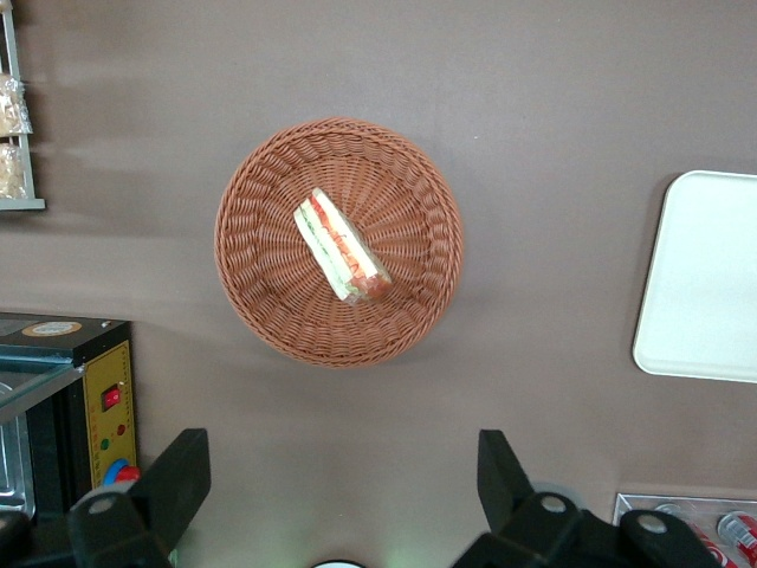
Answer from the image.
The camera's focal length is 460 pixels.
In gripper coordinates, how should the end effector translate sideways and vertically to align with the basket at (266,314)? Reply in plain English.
Go 0.131 metres to the left and 0.047 metres down.
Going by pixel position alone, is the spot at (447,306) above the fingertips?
Yes.
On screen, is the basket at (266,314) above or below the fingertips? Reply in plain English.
In the frame, the basket at (266,314) is above the fingertips.
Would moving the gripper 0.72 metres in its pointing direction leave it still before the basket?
no
